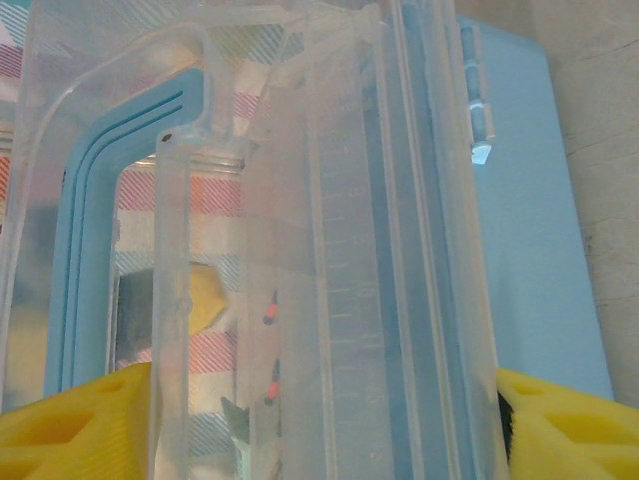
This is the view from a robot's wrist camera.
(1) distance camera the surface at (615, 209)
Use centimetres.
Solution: 16.1 centimetres
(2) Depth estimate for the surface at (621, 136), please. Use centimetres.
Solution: 16.0 centimetres
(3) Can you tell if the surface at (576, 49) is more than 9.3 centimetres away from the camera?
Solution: yes
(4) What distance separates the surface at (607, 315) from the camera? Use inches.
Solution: 6.4 inches
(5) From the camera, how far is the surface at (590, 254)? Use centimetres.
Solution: 17.0 centimetres
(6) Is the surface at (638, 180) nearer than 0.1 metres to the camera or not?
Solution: no
